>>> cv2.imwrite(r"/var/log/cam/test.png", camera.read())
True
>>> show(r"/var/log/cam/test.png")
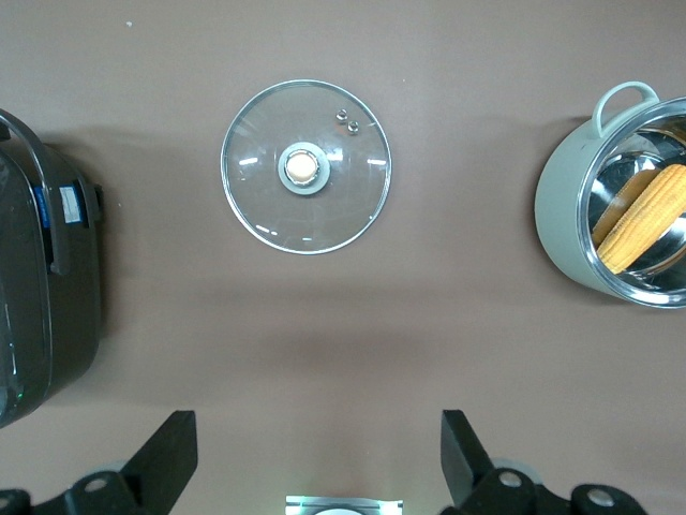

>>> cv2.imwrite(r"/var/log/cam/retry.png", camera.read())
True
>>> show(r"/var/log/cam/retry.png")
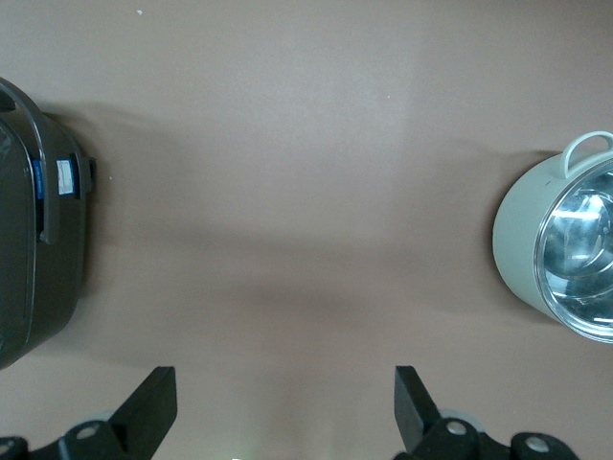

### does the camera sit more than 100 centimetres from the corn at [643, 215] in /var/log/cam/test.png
no

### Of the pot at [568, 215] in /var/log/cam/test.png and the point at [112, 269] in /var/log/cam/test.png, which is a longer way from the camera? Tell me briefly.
The point at [112, 269] in /var/log/cam/test.png, I'd say.

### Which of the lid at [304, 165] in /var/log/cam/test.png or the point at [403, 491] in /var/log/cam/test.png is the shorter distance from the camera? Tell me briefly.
The lid at [304, 165] in /var/log/cam/test.png, I think.

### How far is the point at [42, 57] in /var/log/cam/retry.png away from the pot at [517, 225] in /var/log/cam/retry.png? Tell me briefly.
It's about 71.4 centimetres.

